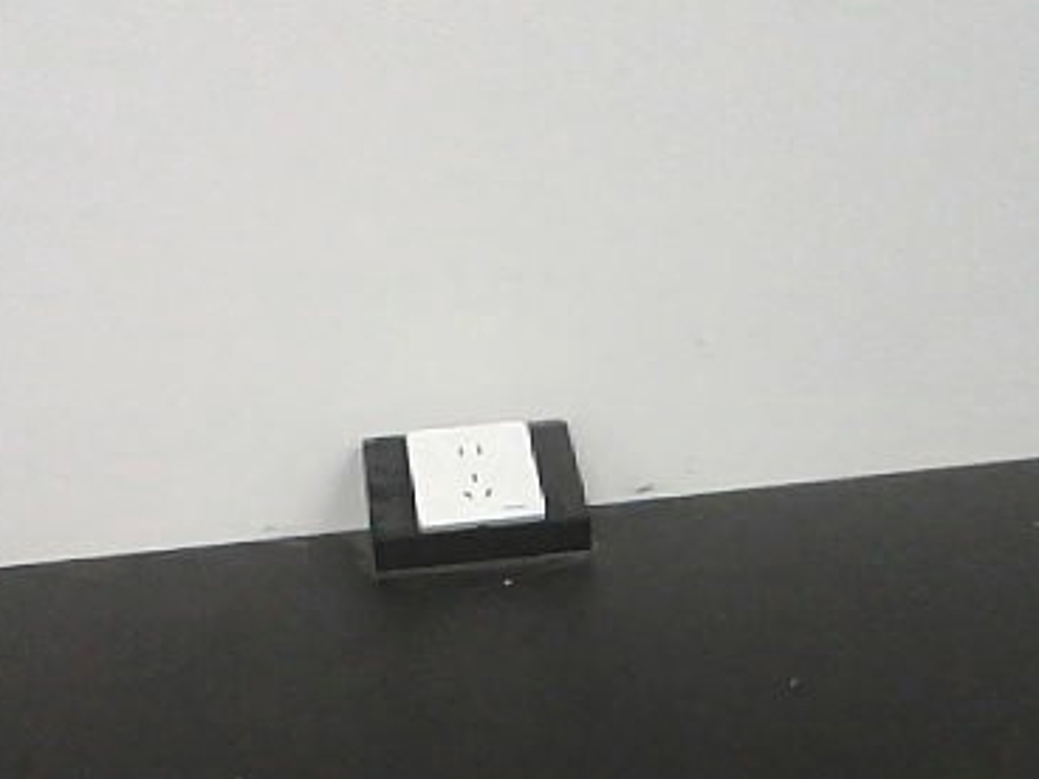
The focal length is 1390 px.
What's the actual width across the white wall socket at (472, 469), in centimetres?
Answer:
8.4
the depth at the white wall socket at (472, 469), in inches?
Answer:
36.9
